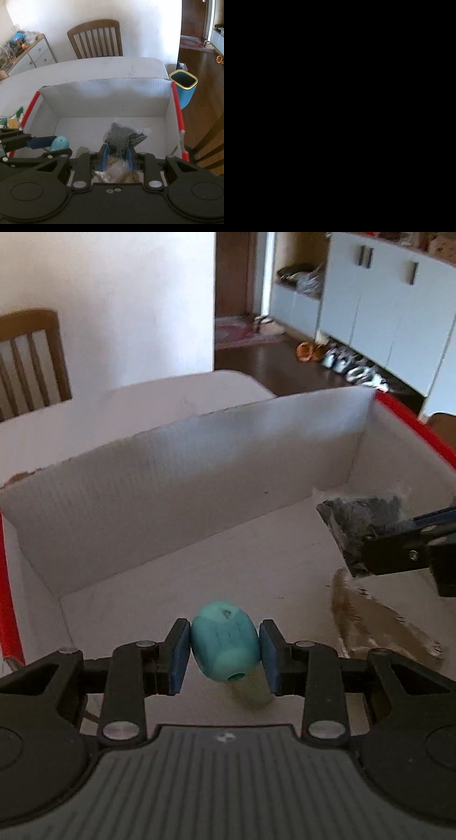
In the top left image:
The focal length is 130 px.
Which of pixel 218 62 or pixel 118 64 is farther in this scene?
pixel 218 62

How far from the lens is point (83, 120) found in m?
0.31

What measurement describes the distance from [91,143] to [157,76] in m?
0.27

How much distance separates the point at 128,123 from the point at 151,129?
0.180 feet

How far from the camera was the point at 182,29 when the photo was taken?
1945 mm

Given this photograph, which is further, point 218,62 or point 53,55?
point 218,62

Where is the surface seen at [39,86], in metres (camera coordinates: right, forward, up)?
(-0.300, 0.463, 0.107)

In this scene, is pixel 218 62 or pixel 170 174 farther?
pixel 218 62

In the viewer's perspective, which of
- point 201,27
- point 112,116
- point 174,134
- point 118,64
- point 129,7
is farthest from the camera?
point 201,27

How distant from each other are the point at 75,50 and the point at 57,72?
698 millimetres

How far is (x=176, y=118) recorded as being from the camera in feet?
0.54

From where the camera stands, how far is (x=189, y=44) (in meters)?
1.86

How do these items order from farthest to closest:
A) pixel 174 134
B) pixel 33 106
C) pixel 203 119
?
pixel 203 119
pixel 33 106
pixel 174 134

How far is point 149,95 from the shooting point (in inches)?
9.07

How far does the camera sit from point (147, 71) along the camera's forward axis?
1.266 feet

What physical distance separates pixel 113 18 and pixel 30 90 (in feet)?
2.89

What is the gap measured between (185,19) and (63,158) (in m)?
2.94

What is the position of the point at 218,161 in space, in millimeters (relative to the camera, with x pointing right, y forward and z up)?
(390, 320, -179)

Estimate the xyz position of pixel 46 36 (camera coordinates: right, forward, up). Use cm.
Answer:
(-68.5, 104.0, 78.8)

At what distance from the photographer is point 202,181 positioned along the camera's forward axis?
48 mm

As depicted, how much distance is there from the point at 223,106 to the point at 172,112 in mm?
1456

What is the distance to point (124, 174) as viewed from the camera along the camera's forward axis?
0.633ft

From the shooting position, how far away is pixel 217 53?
64.41 inches
